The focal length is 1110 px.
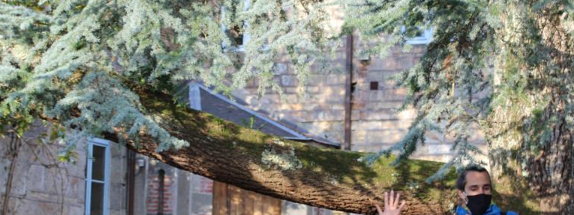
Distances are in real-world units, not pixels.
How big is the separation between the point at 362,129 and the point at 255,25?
9.68m

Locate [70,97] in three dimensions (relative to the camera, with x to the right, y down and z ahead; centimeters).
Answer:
(-105, -5, 540)

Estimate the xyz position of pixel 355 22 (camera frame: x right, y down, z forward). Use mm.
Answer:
(333, -417, 5439)

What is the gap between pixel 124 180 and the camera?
15149mm

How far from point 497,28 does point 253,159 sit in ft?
5.24

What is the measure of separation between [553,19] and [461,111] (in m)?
0.82

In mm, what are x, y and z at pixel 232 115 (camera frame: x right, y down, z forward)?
(-678, 102, 13765)

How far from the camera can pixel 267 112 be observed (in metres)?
15.5

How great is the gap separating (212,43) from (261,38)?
0.29 meters

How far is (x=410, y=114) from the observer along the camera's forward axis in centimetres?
1492

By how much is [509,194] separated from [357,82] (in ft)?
30.1

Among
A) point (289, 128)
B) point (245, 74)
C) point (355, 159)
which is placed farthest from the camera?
point (289, 128)

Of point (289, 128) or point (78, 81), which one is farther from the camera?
point (289, 128)

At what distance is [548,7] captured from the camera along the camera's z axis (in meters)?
5.84

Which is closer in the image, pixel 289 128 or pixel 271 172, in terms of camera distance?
pixel 271 172

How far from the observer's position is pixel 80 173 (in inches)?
531

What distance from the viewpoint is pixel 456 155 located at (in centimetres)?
579

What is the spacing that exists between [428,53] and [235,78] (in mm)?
1284

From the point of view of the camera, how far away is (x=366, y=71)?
15.4 m

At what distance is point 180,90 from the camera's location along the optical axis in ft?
19.8

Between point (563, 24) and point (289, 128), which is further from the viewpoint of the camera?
point (289, 128)

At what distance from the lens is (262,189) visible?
21.0 feet

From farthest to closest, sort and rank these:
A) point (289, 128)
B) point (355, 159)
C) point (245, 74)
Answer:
point (289, 128), point (355, 159), point (245, 74)
